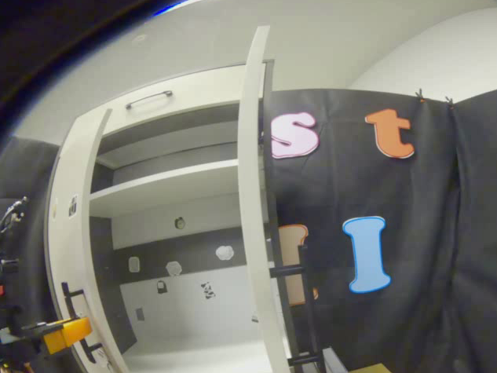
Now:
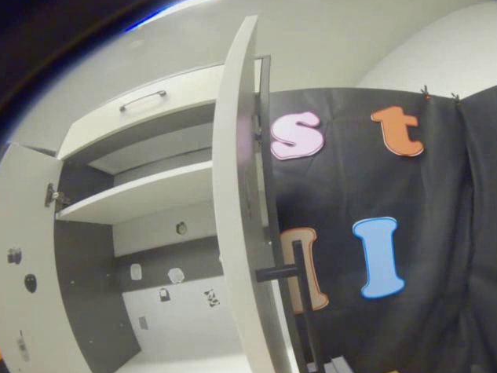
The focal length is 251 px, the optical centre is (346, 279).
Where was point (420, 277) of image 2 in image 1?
[405, 274]
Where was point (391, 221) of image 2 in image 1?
[380, 220]
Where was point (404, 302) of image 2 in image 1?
[390, 298]
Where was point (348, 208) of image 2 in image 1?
[339, 207]
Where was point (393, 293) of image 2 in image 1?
[379, 289]
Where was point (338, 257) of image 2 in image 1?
[328, 253]
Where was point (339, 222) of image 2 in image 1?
[330, 220]
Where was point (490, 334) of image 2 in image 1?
[472, 330]
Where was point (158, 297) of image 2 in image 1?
[156, 289]
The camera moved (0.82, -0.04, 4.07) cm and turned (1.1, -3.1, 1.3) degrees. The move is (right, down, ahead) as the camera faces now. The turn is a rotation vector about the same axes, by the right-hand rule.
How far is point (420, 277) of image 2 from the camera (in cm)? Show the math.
In image 1: (405, 274)
Lens distortion: small
Corrected for the turn = (405, 274) rotated by (-1.1, 3.1, -1.3) degrees = (419, 277)
Shift in x = 419 - 420 = -1 px, too small to triangulate
Estimated depth: about 87.1 cm
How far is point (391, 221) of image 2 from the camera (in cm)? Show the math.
In image 1: (380, 220)
Lens distortion: too large to triangulate
Estimated depth: about 82.6 cm
